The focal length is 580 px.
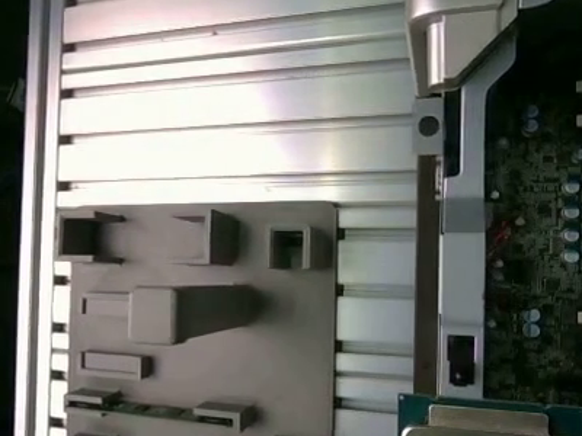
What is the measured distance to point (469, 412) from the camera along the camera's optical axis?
0.548 ft

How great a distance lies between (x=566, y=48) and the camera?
296 millimetres

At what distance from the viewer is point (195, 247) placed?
385mm

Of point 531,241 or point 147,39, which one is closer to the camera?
point 531,241

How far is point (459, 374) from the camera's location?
205 millimetres

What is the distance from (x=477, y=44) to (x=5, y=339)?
1416mm

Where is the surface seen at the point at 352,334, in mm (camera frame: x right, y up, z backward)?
(38, -74, -361)

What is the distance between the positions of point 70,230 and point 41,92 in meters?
0.123

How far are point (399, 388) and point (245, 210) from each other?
15.0cm

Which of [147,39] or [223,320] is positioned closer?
[223,320]

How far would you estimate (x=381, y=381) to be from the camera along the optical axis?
355 millimetres

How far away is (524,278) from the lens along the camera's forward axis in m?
0.325

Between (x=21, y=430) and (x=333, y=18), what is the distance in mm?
367

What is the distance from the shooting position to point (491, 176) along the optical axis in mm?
335

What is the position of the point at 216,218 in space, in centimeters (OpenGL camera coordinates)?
(-4.7, -0.1, -35.8)

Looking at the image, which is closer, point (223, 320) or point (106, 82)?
point (223, 320)

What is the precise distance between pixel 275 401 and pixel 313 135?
17.4cm

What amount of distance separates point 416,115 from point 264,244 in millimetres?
169

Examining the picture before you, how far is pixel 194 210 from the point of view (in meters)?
0.393

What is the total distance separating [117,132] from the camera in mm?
423

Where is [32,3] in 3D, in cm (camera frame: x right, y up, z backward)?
(-20.1, 16.7, -44.4)
